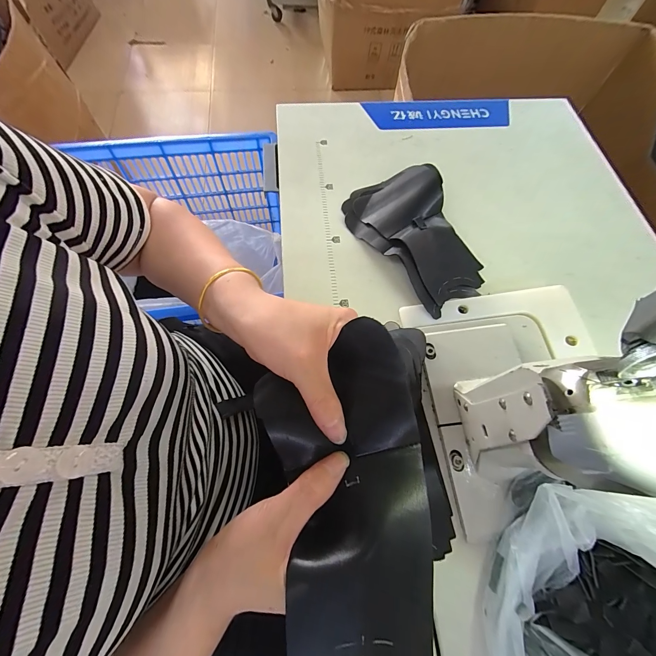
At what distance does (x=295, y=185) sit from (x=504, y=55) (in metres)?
0.992

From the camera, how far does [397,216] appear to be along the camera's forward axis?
1.303 ft

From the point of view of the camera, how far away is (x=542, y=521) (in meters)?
0.222

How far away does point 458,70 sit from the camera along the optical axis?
0.960 m

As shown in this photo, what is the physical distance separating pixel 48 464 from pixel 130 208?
0.728 ft

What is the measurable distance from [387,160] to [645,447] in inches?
18.20

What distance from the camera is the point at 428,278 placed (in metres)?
0.366

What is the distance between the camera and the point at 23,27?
0.898 m

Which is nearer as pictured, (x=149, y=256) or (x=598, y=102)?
(x=149, y=256)

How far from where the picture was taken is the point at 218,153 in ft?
2.415

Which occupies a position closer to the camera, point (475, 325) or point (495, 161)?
point (475, 325)

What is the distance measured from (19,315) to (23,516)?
0.095 metres

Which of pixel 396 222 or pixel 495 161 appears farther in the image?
pixel 495 161

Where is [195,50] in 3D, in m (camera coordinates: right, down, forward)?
(-0.810, -1.696, 1.833)

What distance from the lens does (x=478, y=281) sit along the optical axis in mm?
394

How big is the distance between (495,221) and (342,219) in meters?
0.223

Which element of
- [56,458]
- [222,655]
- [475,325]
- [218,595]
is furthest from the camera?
[222,655]

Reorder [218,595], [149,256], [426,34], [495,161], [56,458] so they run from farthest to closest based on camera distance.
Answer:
1. [426,34]
2. [495,161]
3. [149,256]
4. [218,595]
5. [56,458]

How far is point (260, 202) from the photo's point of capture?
34.92 inches

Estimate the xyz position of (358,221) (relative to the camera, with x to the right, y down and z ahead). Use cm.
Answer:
(4.2, -14.9, 41.8)

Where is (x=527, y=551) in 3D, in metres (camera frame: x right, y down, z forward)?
(0.149, 0.167, 0.224)

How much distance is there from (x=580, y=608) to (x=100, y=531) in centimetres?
35.2

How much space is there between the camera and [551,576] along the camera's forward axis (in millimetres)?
235
